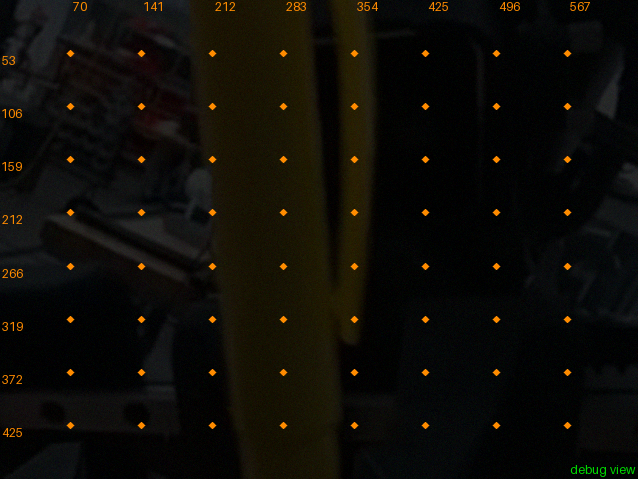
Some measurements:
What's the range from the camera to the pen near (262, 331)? ~9.8 cm
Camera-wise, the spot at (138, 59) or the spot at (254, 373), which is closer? The spot at (254, 373)
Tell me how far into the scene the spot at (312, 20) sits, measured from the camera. ~17.4 cm
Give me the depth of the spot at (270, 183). ~9.4 cm
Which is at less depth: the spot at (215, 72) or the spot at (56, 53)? The spot at (215, 72)
